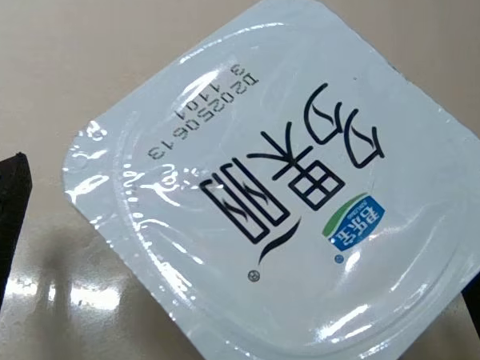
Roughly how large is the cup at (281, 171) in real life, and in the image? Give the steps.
Actual span ≈ 6.4 cm
Edges: (184, 54), (418, 337)
Apparent span = sqrt((418 - 184)^2 + (337 - 54)^2) = 367 px
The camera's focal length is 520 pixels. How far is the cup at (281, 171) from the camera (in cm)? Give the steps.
Distance = focal length * actual span / apparent span = 520 * 6.4 / 367 = 9.1 cm
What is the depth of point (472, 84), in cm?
17.8
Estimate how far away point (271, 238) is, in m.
0.088
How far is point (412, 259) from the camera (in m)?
0.085
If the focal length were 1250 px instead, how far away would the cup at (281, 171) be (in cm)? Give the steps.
Distance = focal length * actual span / apparent span = 1250 * 6.4 / 367 = 21.8 cm
